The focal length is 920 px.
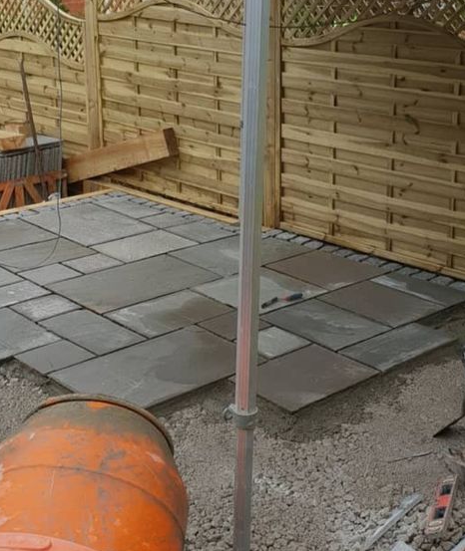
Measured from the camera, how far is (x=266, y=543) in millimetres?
3472

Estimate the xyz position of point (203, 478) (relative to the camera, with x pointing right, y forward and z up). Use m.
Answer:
(-0.12, 3.88, -0.84)

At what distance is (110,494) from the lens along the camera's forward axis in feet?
7.84

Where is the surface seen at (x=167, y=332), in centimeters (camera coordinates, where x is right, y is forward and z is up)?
(-37, 526, -32)

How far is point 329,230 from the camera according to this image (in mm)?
6812

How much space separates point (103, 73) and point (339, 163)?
104 inches

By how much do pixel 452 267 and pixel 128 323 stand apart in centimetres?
222

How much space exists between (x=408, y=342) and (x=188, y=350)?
123cm

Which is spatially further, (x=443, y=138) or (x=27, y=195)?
(x=27, y=195)

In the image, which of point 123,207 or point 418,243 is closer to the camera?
point 418,243

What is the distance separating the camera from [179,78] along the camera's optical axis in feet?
24.5

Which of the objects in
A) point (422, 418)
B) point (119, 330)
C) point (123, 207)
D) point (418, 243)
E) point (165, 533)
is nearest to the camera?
point (165, 533)

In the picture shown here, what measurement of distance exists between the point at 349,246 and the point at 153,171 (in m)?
2.11

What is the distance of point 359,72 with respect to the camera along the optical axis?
20.4ft

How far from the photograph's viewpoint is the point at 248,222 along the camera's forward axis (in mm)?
2525

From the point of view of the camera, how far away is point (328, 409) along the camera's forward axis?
450 cm

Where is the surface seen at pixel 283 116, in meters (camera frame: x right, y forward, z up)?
(0.38, 6.80, 1.19)

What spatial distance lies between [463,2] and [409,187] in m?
1.27

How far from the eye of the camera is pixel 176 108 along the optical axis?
7.58m

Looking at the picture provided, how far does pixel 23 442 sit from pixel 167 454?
0.43 metres

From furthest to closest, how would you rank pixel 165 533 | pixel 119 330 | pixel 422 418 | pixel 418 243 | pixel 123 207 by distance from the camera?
pixel 123 207 → pixel 418 243 → pixel 119 330 → pixel 422 418 → pixel 165 533

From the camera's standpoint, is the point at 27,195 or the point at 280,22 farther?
the point at 27,195

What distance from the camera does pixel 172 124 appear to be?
25.2 ft
